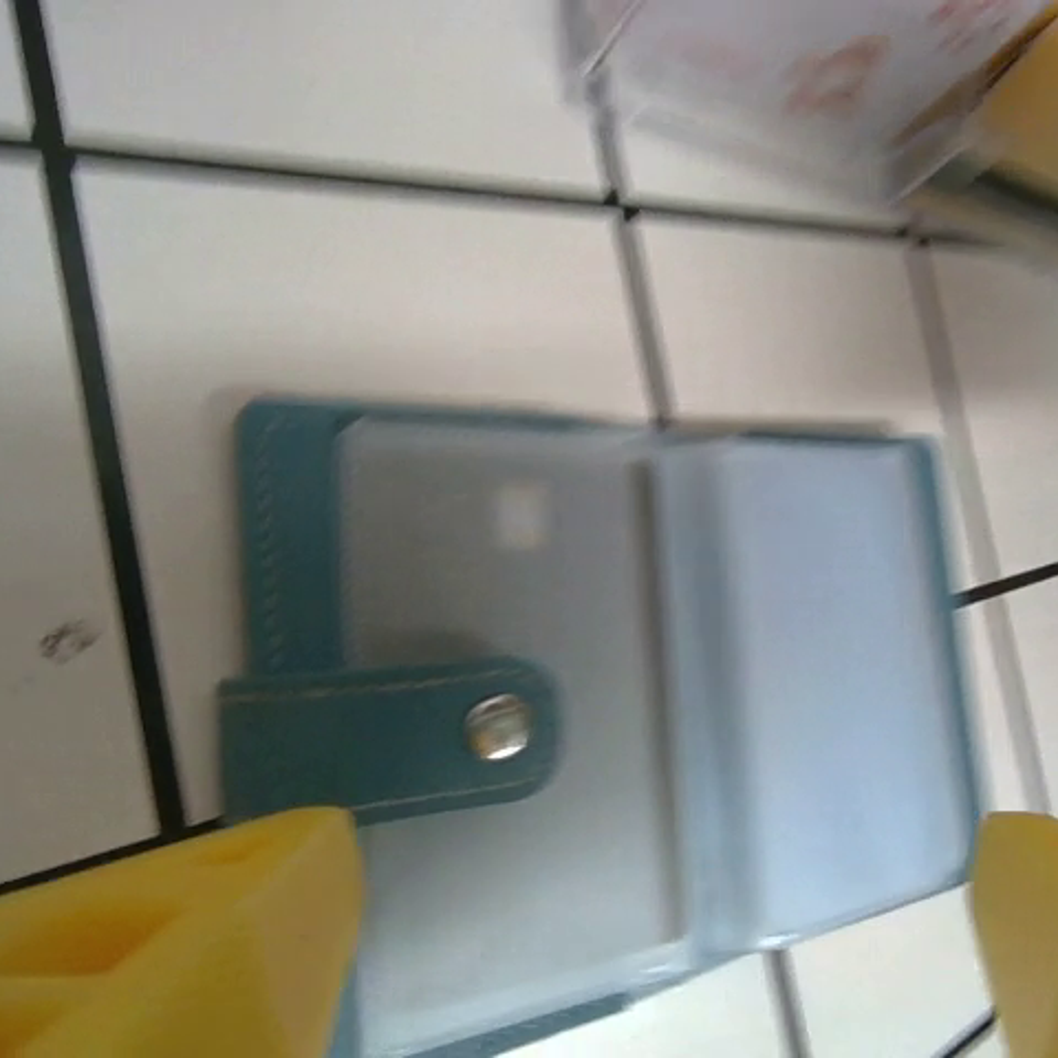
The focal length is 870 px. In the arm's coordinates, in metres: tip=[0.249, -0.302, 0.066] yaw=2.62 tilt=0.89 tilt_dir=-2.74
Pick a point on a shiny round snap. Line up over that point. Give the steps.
Shiny round snap: at (497, 726)
Going straight down, the gripper lands at: (487, 816)
Gap right in the picture ≈ 0.001 m
Gap up in the picture ≈ 0.012 m
Picture right, in the arm's axes = (cos(yaw), sin(yaw)) = (cos(2.62), sin(2.62)) = (-0.867, 0.498)
Picture up, in the arm's axes = (-sin(yaw), cos(yaw)) = (-0.498, -0.867)
Move = gap right × picture right + gap up × picture up = 0.001 × (-0.867, 0.498) + 0.012 × (-0.498, -0.867) = (-0.007, -0.010) m
New position = tip + move = (0.249, -0.302) + (-0.007, -0.010) = (0.242, -0.312) m
Distance to move = √((-0.007)² + (-0.010)²) = 0.012 m
Already lined up (within 0.02 m)? 0.012 < 0.02, so yes
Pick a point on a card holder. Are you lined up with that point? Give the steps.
Card holder: at (704, 627)
Going straight down, the gripper lands at: (487, 816)
Gap right in the picture ≈ 0.044 m
Gap up in the picture ≈ 0.030 m
Picture right, in the arm's axes = (cos(yaw), sin(yaw)) = (cos(2.62), sin(2.62)) = (-0.867, 0.498)
Picture up, in the arm's axes = (-sin(yaw), cos(yaw)) = (-0.498, -0.867)
Move = gap right × picture right + gap up × picture up = 0.044 × (-0.867, 0.498) + 0.030 × (-0.498, -0.867) = (-0.053, -0.004) m
New position = tip + move = (0.249, -0.302) + (-0.053, -0.004) = (0.196, -0.306) m
Distance to move = √((-0.053)² + (-0.004)²) = 0.053 m
Lined up (within 0.02 m)? 0.053 ≥ 0.02, so no
